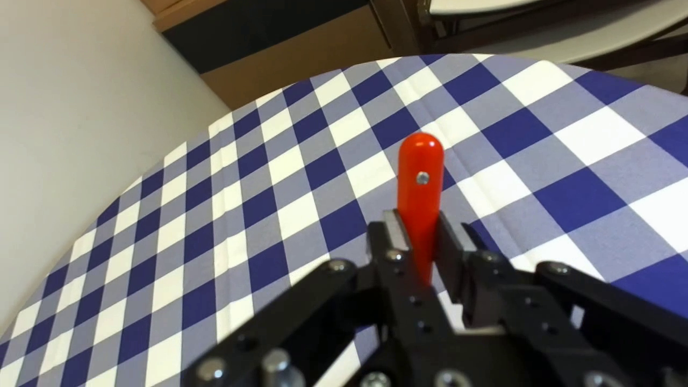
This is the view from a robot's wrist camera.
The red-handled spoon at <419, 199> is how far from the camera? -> 15.6 cm
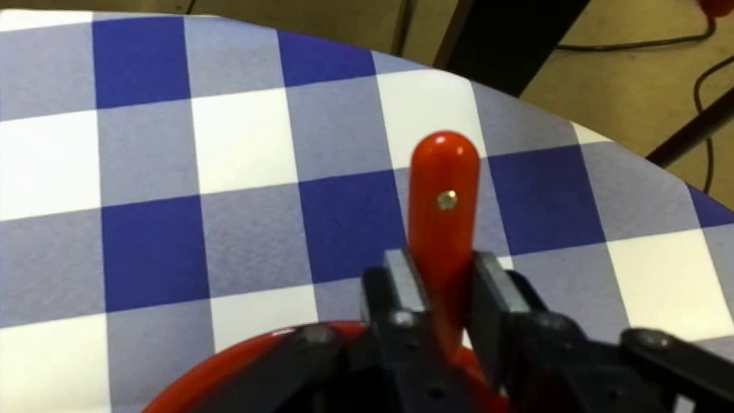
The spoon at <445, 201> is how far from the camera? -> 15.5 cm
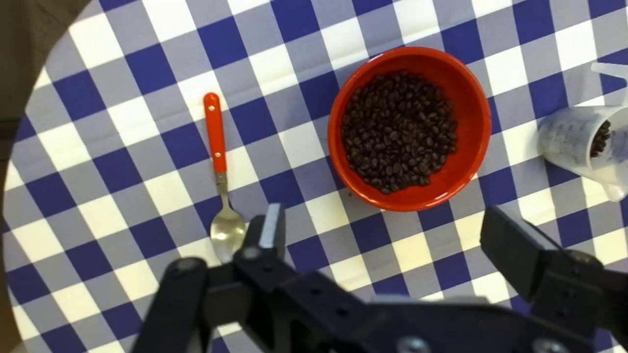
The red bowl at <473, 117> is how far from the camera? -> 36.9 cm
